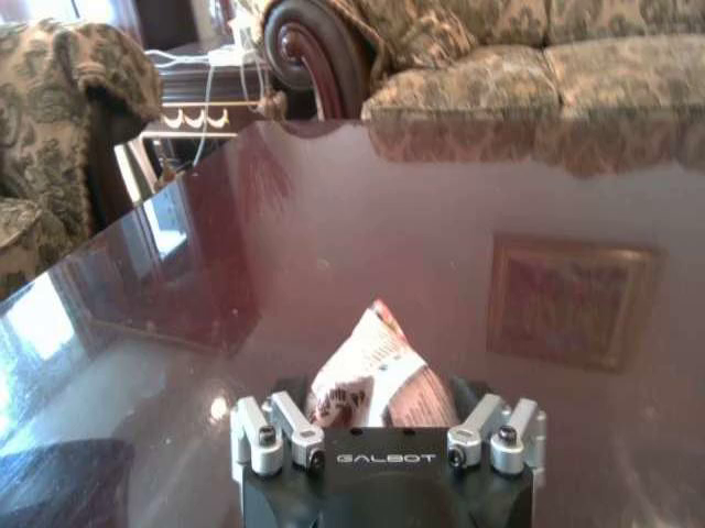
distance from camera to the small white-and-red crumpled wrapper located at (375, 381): 186mm
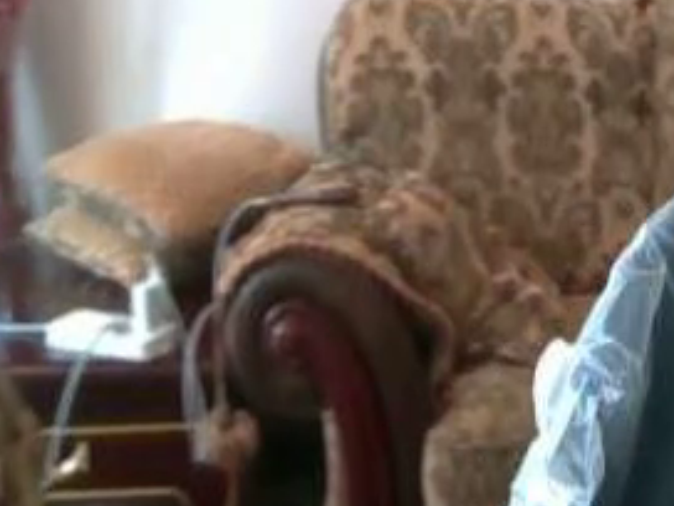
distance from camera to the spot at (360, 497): 1325mm
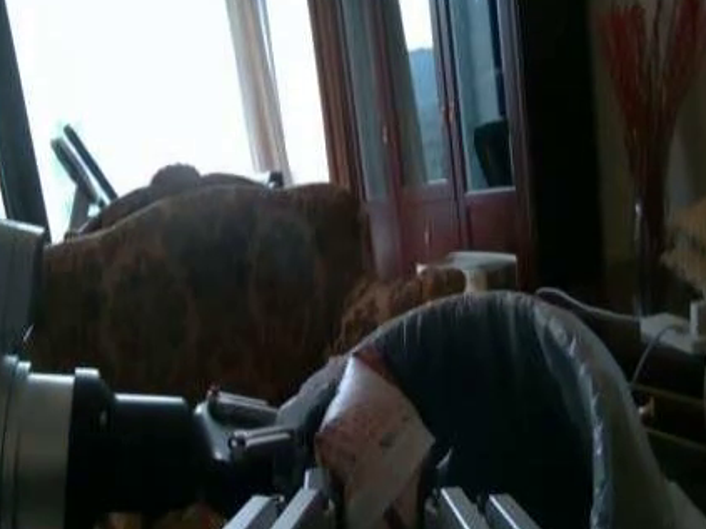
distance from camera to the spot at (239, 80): 3302mm
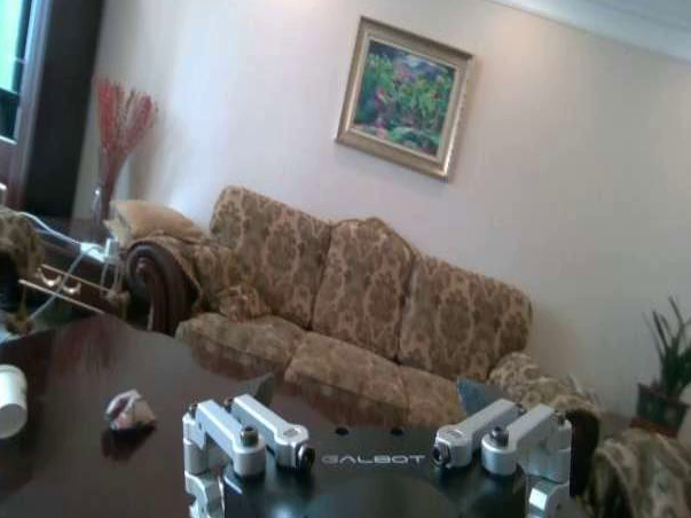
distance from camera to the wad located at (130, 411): 782mm
